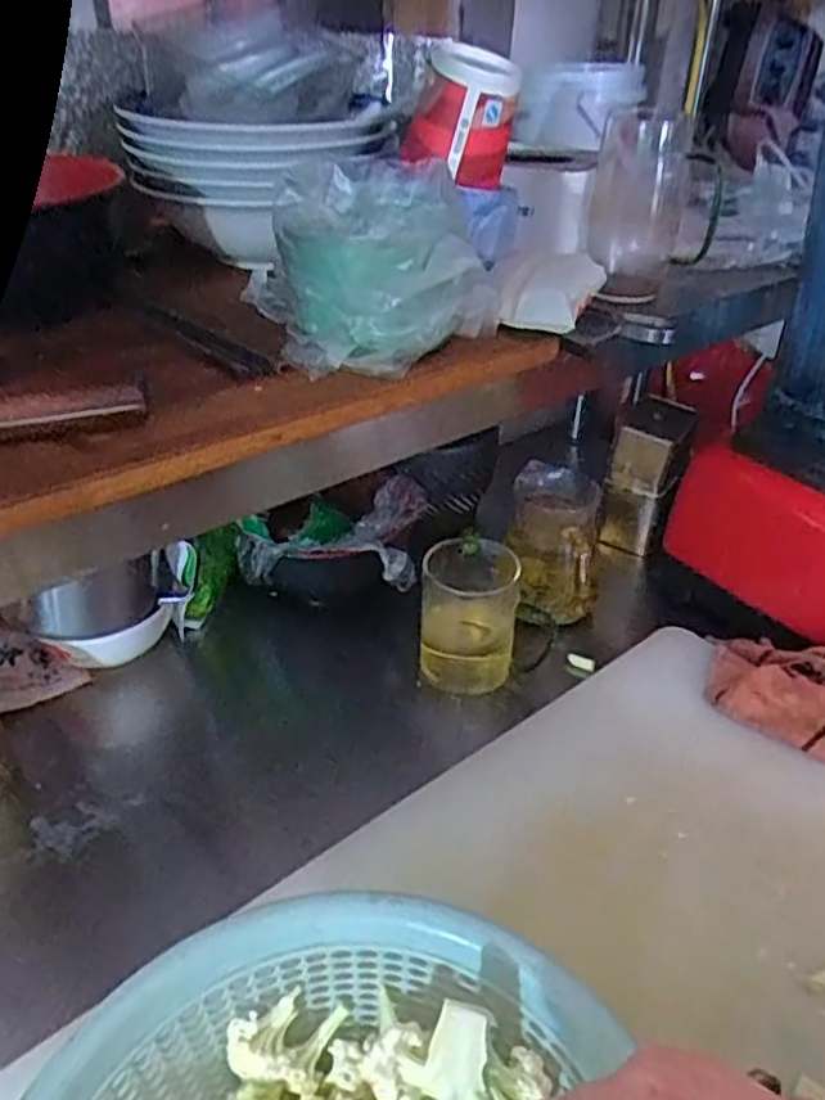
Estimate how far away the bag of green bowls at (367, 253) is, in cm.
50.7
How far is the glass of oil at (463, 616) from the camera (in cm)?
71.5
